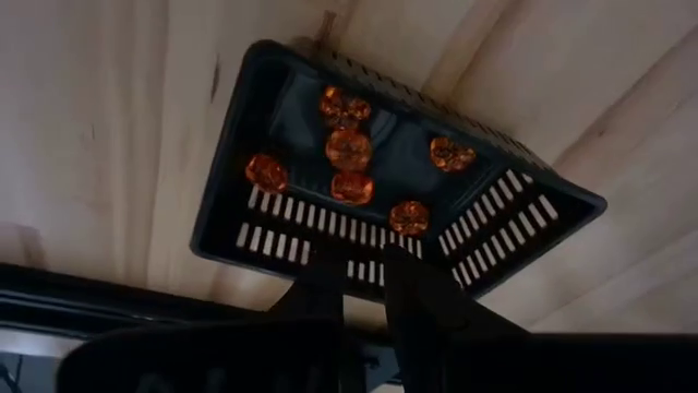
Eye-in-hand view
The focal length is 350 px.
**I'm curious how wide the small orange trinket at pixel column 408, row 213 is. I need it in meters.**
It's about 0.024 meters across.

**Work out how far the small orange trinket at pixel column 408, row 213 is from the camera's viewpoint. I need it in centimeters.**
I'd say 21.7 centimeters.

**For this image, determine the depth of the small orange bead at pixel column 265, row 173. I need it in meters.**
The small orange bead at pixel column 265, row 173 sits about 0.187 meters away.

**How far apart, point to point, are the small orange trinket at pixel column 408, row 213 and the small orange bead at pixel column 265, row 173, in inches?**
The distance is about 3.5 inches.

